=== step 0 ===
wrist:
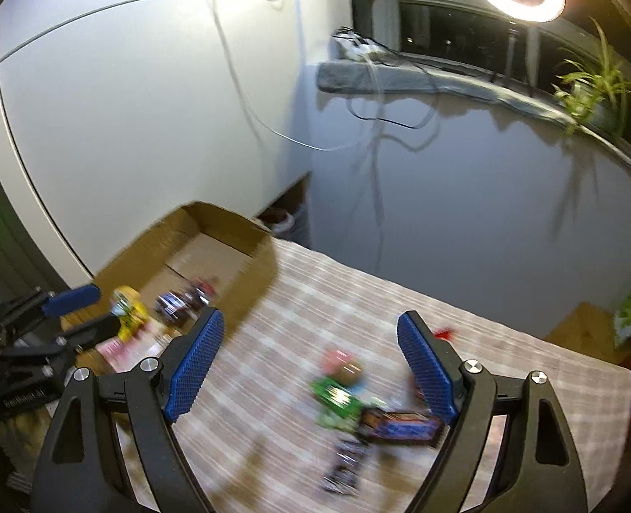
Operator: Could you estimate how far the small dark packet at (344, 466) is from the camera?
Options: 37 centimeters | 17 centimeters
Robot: 17 centimeters
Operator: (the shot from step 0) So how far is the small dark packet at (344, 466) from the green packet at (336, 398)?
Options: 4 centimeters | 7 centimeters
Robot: 7 centimeters
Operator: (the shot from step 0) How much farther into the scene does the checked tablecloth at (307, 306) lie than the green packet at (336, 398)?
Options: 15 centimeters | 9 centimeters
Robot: 9 centimeters
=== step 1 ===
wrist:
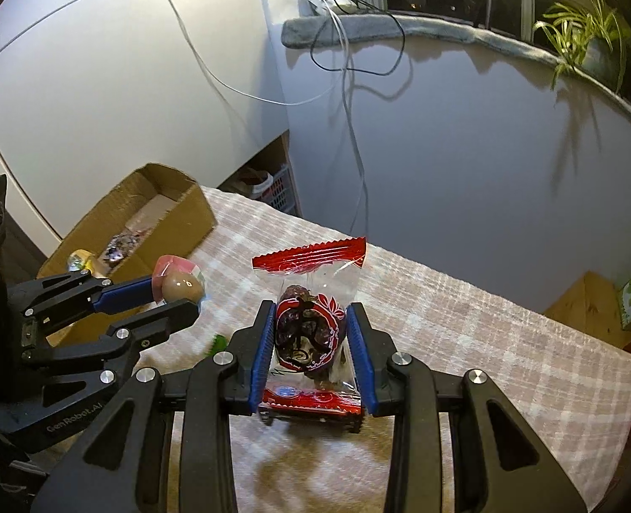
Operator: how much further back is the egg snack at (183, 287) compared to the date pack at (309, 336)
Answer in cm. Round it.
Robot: 3 centimeters
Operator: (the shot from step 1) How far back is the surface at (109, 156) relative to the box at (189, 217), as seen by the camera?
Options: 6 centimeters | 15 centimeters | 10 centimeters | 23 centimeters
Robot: 6 centimeters
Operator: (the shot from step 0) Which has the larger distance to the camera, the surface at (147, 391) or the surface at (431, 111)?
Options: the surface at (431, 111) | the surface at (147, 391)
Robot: the surface at (431, 111)
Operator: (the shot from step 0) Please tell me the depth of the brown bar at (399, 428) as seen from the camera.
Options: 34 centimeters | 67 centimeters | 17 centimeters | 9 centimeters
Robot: 17 centimeters
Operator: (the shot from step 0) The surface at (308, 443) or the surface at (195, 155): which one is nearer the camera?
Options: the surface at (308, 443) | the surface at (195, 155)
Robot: the surface at (308, 443)
